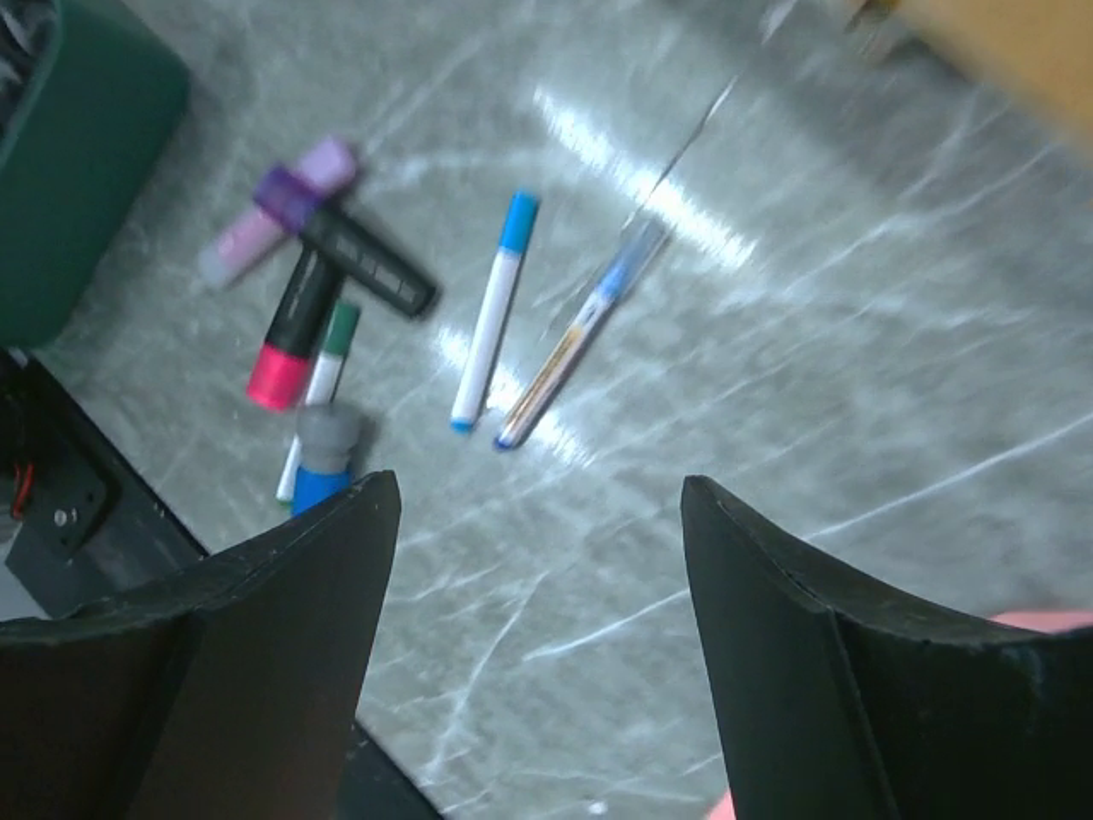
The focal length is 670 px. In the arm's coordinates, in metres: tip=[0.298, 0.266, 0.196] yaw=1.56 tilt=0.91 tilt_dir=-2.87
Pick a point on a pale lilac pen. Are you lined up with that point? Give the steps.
Pale lilac pen: pixel (328, 166)
Going straight down, the gripper lands at: (678, 442)
Gap right in the picture ≈ -0.179 m
Gap up in the picture ≈ 0.141 m
Picture right, in the arm's axes = (cos(yaw), sin(yaw)) = (cos(1.56), sin(1.56)) = (0.011, 1.000)
Picture up, in the arm's axes = (-sin(yaw), cos(yaw)) = (-1.000, 0.011)
Move = gap right * picture right + gap up * picture up = -0.179 * (0.011, 1.000) + 0.141 * (-1.000, 0.011) = (-0.143, -0.177) m
New position = tip + move = (0.298, 0.266) + (-0.143, -0.177) = (0.155, 0.089) m
Distance to move = sqrt((-0.143)^2 + (-0.177)^2) = 0.228 m
Lined up (within 0.02 m)? 0.228 >= 0.02, so no
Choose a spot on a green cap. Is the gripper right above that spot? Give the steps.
Green cap: pixel (344, 320)
Going straight down, the gripper lands at: (678, 442)
Gap right in the picture ≈ -0.181 m
Gap up in the picture ≈ 0.062 m
Picture right, in the arm's axes = (cos(yaw), sin(yaw)) = (cos(1.56), sin(1.56)) = (0.011, 1.000)
Picture up, in the arm's axes = (-sin(yaw), cos(yaw)) = (-1.000, 0.011)
Move = gap right * picture right + gap up * picture up = -0.181 * (0.011, 1.000) + 0.062 * (-1.000, 0.011) = (-0.064, -0.180) m
New position = tip + move = (0.298, 0.266) + (-0.064, -0.180) = (0.234, 0.086) m
Distance to move = sqrt((-0.064)^2 + (-0.180)^2) = 0.191 m
Lined up (within 0.02 m)? 0.191 >= 0.02, so no
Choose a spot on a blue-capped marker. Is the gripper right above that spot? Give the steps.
Blue-capped marker: pixel (525, 205)
Going straight down, the gripper lands at: (678, 442)
Gap right in the picture ≈ -0.073 m
Gap up in the picture ≈ 0.114 m
Picture right, in the arm's axes = (cos(yaw), sin(yaw)) = (cos(1.56), sin(1.56)) = (0.011, 1.000)
Picture up, in the arm's axes = (-sin(yaw), cos(yaw)) = (-1.000, 0.011)
Move = gap right * picture right + gap up * picture up = -0.073 * (0.011, 1.000) + 0.114 * (-1.000, 0.011) = (-0.115, -0.072) m
New position = tip + move = (0.298, 0.266) + (-0.115, -0.072) = (0.183, 0.194) m
Distance to move = sqrt((-0.115)^2 + (-0.072)^2) = 0.136 m
Lined up (within 0.02 m)? 0.136 >= 0.02, so no
